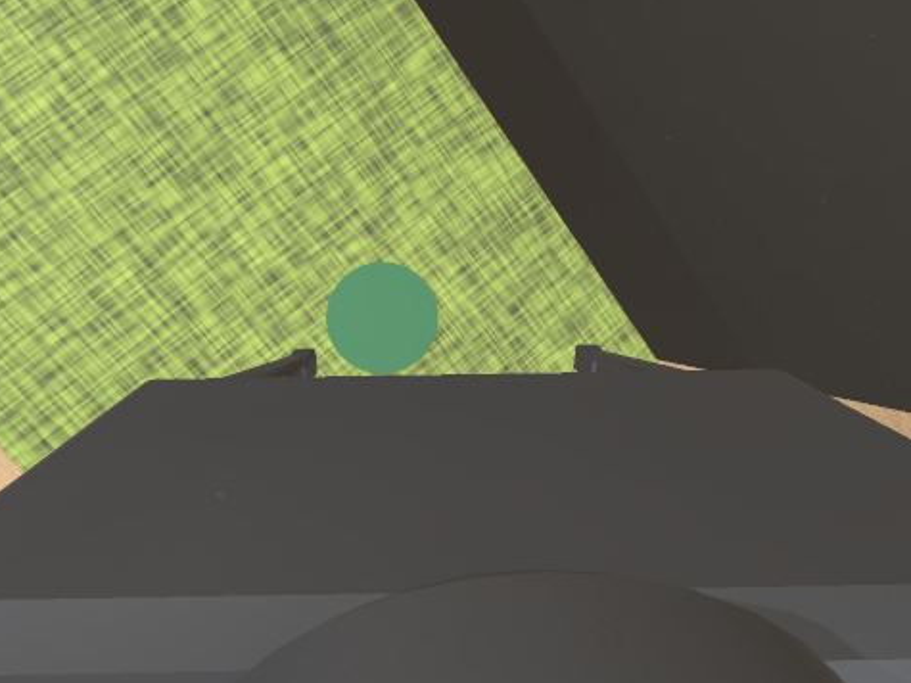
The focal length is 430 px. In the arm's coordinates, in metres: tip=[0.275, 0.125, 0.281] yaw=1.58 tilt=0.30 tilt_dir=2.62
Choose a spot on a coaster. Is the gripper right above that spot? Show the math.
Coaster: at (382, 317)
Spot straight below the gripper: (391, 322)
Gap right in the image ~ -0.008 m
Gap up in the image ~ 0.004 m
Image right, in the arm's axes = (cos(yaw), sin(yaw)) = (cos(1.58), sin(1.58)) = (-0.009, 1.000)
Image up, in the arm's axes = (-sin(yaw), cos(yaw)) = (-1.000, -0.009)
Move = gap right * image right + gap up * image up = -0.008 * (-0.009, 1.000) + 0.004 * (-1.000, -0.009) = (-0.004, -0.008) m
Target = tip + move = (0.275, 0.125) + (-0.004, -0.008) = (0.271, 0.117) m
Distance to move = sqrt((-0.004)**2 + (-0.008)**2) = 0.009 m
Lined up (within 0.02 m)? 0.009 < 0.02, so yes
